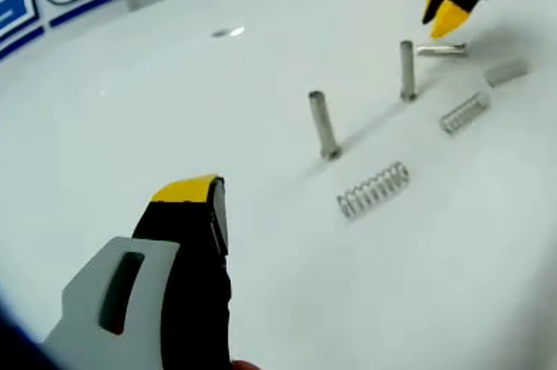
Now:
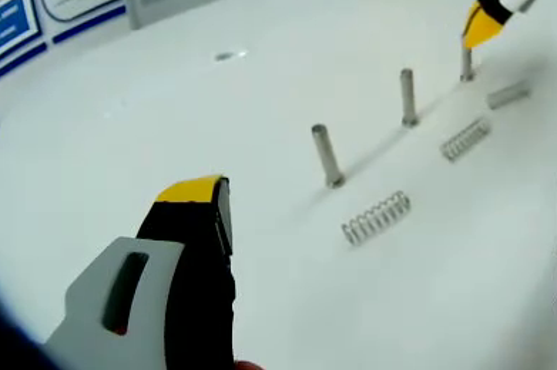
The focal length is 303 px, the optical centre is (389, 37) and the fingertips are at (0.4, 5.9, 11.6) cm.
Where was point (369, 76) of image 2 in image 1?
[364, 51]
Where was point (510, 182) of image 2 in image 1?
[510, 158]
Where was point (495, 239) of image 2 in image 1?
[495, 215]
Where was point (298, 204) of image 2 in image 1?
[293, 177]
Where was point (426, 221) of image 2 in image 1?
[425, 195]
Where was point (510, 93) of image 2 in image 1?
[508, 70]
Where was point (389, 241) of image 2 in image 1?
[387, 215]
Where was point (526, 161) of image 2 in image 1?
[525, 138]
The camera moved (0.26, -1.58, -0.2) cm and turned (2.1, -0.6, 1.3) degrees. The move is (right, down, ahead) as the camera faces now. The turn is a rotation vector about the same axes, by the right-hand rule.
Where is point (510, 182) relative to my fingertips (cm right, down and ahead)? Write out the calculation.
In image 1: (510, 158)
Lens distortion: too large to triangulate
Depth by eye ≈ 20.1 cm
Right of the camera ≈ 9.3 cm
Down from the camera ≈ 11.2 cm
From the fingertips = (right, down, depth) - fingertips = (9.3, 11.2, 20.1) - (0.4, 5.9, 11.6) = (8.9, 5.3, 8.5) cm
Is that point where the fingertips would close? no
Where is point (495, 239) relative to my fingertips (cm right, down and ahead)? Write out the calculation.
In image 1: (495, 215)
Lens distortion: too large to triangulate
Depth by eye ≈ 15.8 cm
Right of the camera ≈ 6.9 cm
Down from the camera ≈ 13.3 cm
From the fingertips = (right, down, depth) - fingertips = (6.9, 13.3, 15.8) - (0.4, 5.9, 11.6) = (6.5, 7.4, 4.2) cm
Is that point where the fingertips would close? no
